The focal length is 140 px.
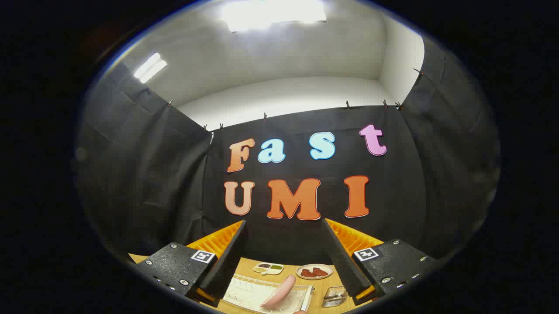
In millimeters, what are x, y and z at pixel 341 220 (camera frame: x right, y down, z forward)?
(330, 373, 703)

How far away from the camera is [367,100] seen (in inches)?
56.39

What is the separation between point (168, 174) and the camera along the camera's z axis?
0.86 m

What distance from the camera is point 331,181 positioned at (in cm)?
82.2

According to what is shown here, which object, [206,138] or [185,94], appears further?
[185,94]

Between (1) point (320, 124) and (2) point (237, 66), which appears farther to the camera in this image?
(2) point (237, 66)

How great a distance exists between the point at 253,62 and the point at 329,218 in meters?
2.33

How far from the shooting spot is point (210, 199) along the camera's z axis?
1090 millimetres

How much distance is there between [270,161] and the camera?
1.03m

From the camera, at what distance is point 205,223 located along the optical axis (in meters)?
0.99

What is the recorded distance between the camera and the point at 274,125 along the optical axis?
1183 mm

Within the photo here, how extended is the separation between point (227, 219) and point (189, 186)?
0.47 meters

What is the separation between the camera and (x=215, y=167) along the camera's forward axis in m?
1.22

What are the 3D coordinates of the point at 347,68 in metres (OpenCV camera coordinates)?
(0.998, -1.693, 1.586)

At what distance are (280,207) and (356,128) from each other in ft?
2.66

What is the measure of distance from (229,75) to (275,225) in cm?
239.6

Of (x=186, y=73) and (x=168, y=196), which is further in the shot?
(x=186, y=73)
